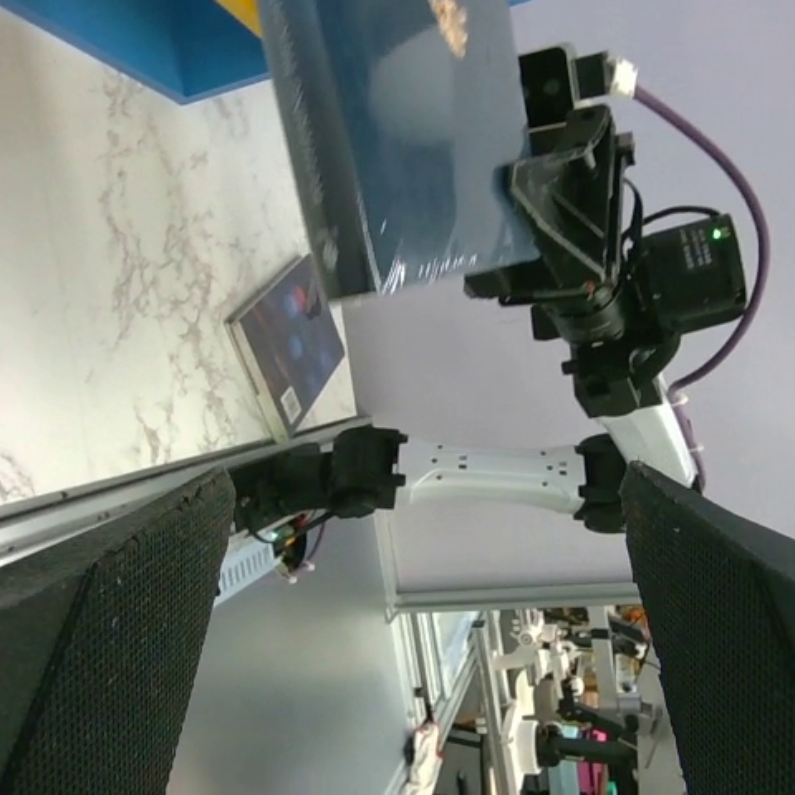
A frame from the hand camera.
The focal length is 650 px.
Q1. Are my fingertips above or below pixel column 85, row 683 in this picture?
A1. In the picture, the fingertips are above pixel column 85, row 683.

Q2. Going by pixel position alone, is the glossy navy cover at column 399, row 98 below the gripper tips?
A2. No.

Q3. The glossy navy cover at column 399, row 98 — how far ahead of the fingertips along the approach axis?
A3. Along the gripper's pointing direction, the glossy navy cover at column 399, row 98 lies ahead of the fingertips by 12.5 centimetres.

